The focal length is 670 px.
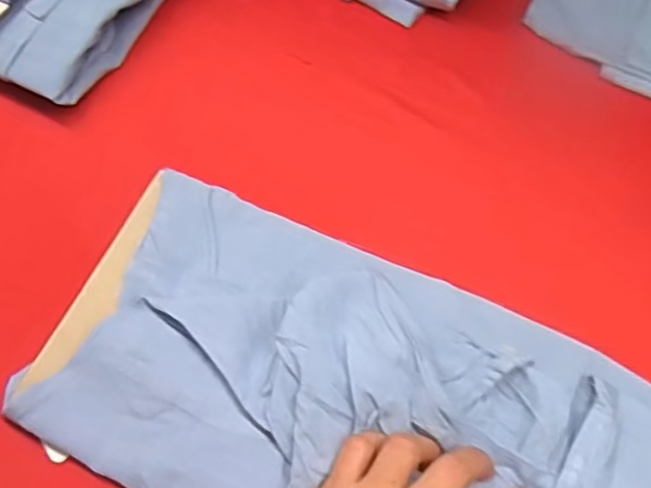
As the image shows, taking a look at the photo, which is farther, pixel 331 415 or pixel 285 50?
pixel 285 50

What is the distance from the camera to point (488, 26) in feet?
1.882

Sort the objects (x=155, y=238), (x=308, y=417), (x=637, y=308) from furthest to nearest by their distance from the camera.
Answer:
(x=637, y=308) → (x=155, y=238) → (x=308, y=417)

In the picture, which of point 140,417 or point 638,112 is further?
point 638,112

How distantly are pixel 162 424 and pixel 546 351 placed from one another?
0.242 m

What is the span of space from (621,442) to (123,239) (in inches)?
13.41

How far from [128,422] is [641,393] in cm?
31.0

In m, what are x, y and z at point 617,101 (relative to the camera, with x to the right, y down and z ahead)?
(0.225, -0.112, 0.547)

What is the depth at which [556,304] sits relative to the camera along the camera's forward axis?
1.747 ft

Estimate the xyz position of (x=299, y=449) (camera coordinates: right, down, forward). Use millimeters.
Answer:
(-16, 115, 385)

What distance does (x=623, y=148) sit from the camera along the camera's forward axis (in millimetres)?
544

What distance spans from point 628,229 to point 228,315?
311mm

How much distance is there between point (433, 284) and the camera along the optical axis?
45.4cm

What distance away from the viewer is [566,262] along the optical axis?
1.772ft

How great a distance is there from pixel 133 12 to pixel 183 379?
33.5cm

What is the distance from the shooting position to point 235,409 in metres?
0.405

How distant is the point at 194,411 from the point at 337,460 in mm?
90

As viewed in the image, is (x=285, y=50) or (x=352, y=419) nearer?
(x=352, y=419)

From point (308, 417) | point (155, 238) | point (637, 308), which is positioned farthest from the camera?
point (637, 308)

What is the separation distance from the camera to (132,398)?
411 mm

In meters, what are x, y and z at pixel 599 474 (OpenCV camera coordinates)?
(0.148, 0.125, 0.397)

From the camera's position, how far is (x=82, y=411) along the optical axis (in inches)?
16.19

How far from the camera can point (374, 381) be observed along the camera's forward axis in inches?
15.71
